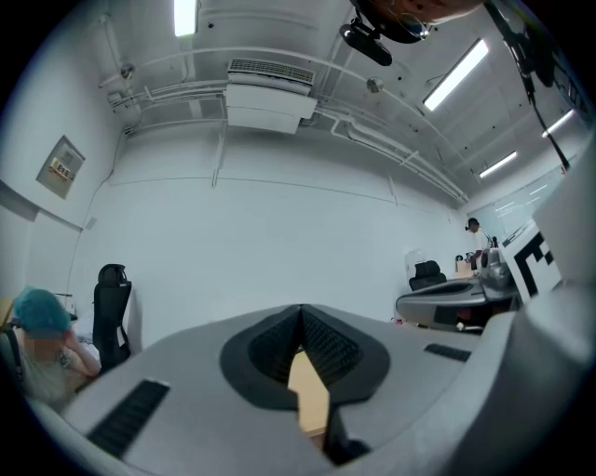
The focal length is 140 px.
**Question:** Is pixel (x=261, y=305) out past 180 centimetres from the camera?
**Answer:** No

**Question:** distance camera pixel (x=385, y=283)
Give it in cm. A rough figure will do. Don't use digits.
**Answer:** One hundred forty centimetres

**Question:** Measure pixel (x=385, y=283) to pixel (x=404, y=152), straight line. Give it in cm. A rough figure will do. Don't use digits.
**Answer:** One hundred eighty-two centimetres

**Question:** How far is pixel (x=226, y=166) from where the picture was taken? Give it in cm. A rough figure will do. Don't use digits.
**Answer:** One hundred twenty-nine centimetres

